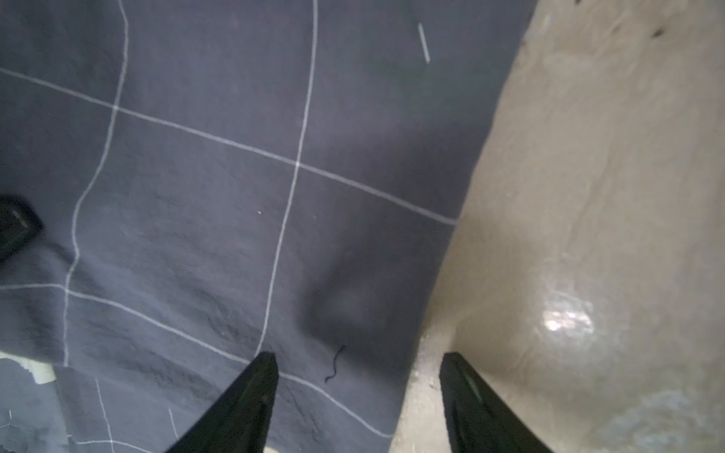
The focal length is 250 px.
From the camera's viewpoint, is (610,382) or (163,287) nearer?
(610,382)

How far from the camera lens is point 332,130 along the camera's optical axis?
0.089m

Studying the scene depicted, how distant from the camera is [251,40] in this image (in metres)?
0.087

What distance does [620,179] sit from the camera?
7.7cm

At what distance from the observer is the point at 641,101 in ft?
0.237

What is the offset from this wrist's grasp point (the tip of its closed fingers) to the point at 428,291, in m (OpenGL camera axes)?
(0.028, 0.025, -0.008)

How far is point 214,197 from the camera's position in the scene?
0.103 metres

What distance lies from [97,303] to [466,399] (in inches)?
6.91

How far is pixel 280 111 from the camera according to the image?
90 mm

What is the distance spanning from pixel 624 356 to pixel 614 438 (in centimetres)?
2.8

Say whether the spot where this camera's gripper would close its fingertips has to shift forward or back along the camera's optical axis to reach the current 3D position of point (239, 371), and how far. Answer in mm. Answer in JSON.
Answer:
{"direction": "forward", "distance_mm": 32}

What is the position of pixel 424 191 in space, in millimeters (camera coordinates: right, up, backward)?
(24, 11, -93)

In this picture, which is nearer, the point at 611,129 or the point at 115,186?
the point at 611,129

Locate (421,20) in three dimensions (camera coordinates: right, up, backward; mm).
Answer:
(20, 60, -80)

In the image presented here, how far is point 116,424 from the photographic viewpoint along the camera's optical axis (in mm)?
162

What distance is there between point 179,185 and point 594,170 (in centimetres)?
14.9

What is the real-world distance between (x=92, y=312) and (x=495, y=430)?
0.610 feet

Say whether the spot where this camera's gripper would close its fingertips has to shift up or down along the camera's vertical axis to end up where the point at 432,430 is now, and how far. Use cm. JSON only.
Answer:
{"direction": "down", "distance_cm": 3.4}

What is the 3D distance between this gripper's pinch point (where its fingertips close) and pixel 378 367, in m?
0.020

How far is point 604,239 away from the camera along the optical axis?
3.15 inches

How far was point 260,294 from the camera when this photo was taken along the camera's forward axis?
0.372 feet

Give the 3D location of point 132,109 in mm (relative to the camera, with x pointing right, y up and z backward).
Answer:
(-93, 44, -105)

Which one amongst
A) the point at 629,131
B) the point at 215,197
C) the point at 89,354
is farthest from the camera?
the point at 89,354

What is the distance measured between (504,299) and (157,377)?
172mm

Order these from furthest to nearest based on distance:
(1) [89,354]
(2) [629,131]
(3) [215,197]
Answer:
(1) [89,354] > (3) [215,197] > (2) [629,131]

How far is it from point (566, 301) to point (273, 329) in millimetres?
116

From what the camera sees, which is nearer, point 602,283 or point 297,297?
point 602,283
